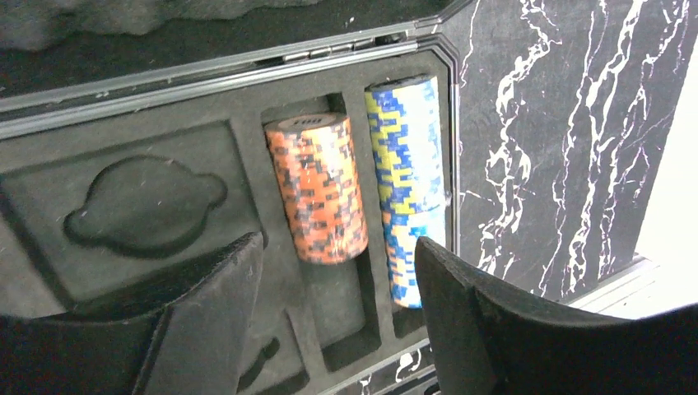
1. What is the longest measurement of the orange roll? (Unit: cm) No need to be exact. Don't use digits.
seven centimetres
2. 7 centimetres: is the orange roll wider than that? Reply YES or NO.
NO
